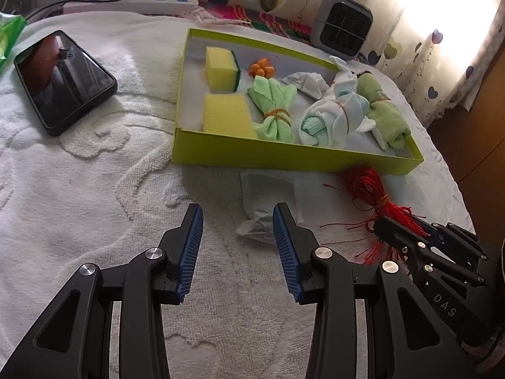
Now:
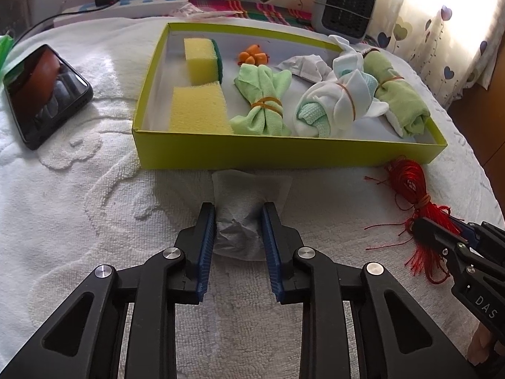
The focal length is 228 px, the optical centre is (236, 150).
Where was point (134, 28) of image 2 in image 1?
[149, 26]
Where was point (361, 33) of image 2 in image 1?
[354, 52]
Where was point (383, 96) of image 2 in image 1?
[371, 114]
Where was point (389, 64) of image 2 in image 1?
[379, 86]
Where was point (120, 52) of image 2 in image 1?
[140, 49]
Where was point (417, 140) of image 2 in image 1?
[396, 154]
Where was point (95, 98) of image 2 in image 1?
[118, 91]
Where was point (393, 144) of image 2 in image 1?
[376, 156]
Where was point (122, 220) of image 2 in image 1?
[154, 207]
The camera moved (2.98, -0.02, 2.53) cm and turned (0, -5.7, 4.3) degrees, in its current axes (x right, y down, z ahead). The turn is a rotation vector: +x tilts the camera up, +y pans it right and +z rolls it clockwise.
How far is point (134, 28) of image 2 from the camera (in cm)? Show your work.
Match in image 1: (149, 26)
Lens distortion: too large to triangulate
Depth ≈ 24.7 cm
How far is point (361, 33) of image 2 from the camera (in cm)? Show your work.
Match in image 1: (354, 52)
Lens distortion: too large to triangulate
Depth ≈ 34.6 cm
